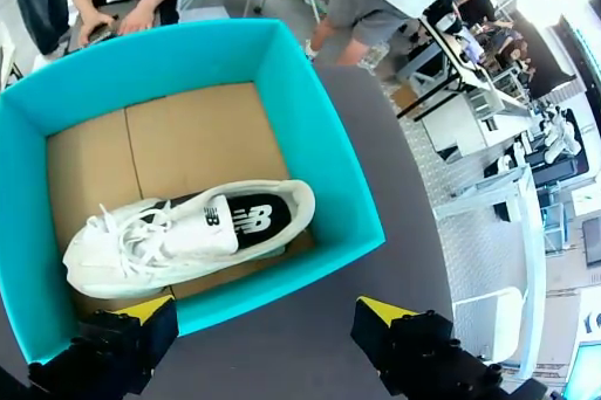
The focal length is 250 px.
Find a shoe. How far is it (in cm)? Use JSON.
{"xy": [151, 245], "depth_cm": 20.7}
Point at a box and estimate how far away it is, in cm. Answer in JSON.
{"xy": [144, 67], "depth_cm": 24.4}
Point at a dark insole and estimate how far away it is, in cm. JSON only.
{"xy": [261, 215], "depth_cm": 28.8}
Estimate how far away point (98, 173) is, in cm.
27.8
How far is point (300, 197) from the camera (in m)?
0.23
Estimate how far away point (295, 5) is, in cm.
160.2
